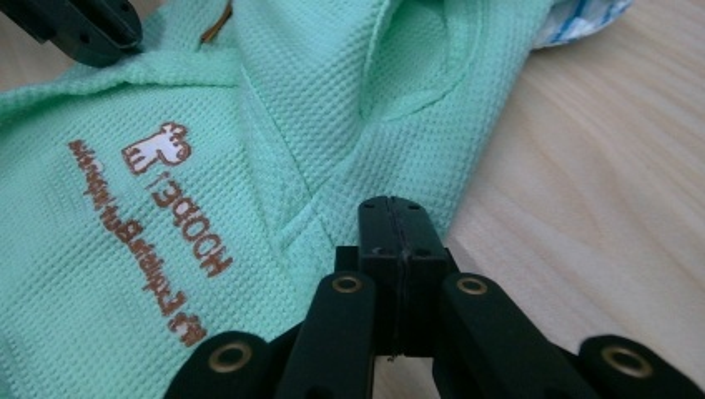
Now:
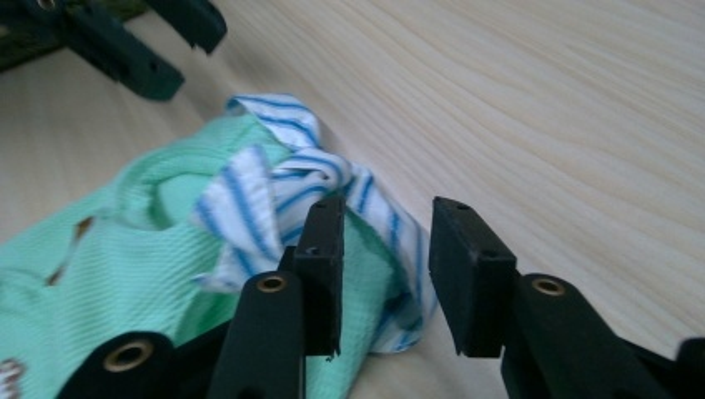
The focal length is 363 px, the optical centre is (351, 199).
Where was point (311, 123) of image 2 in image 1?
out of view
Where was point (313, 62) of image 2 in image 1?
out of view
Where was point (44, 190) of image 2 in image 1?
hidden
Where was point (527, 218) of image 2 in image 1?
[656, 54]
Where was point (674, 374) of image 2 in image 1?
on the gripper
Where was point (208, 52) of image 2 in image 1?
moved
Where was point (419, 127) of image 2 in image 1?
out of view
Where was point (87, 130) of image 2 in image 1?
out of view
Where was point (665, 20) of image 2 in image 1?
out of view
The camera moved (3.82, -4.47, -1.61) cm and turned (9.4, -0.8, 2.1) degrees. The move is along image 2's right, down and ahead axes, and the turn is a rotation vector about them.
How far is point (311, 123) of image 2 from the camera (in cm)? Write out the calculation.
In image 1: out of view, so can't triangulate
Depth by eye ≈ 17.3 cm
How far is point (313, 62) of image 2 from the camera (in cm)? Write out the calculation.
In image 1: out of view, so can't triangulate
Depth by eye ≈ 22.7 cm
